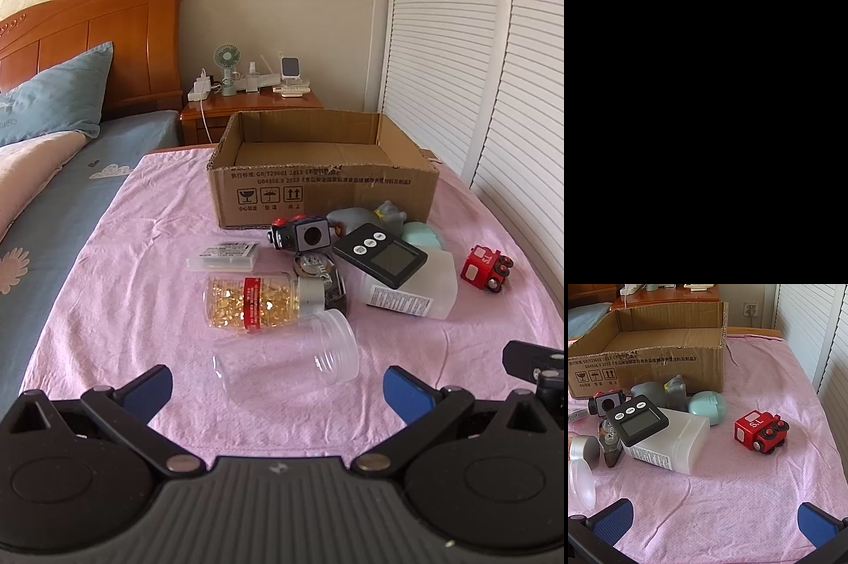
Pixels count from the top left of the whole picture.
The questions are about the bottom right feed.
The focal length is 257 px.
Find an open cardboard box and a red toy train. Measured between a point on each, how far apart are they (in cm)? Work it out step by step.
Open cardboard box: pixel (649, 364), depth ≈ 33.1 cm
Red toy train: pixel (761, 431), depth ≈ 28.6 cm
Offset across the image ≈ 17.0 cm
Depth offset = 33.1 - 28.6 = 4.5 cm
Total distance = sqrt(offset across the image^2 + depth offset^2) = sqrt(17.0^2 + 4.5^2) = 17.6 cm
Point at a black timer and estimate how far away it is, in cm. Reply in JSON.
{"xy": [637, 421], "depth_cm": 26.1}
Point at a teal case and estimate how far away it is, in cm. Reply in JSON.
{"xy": [708, 407], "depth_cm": 32.4}
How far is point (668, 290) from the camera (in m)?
1.049
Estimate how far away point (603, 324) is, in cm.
45.1
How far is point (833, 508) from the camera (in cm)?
24.3
